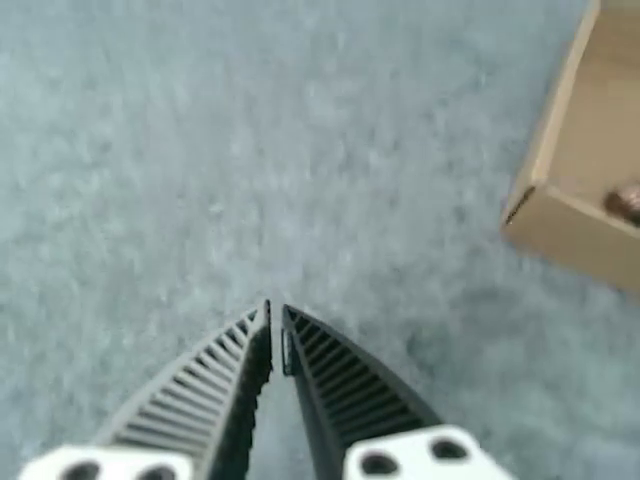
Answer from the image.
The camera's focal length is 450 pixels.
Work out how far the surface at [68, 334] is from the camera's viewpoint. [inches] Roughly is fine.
Depth: 7 inches.
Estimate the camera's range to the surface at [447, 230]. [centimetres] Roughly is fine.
Roughly 19 centimetres.
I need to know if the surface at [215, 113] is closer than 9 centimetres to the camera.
Nope.
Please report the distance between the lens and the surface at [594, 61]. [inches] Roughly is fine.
About 10 inches.
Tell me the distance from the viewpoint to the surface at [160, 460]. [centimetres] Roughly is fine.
I'd estimate 7 centimetres.
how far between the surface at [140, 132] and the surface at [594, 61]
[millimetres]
242 millimetres or so.
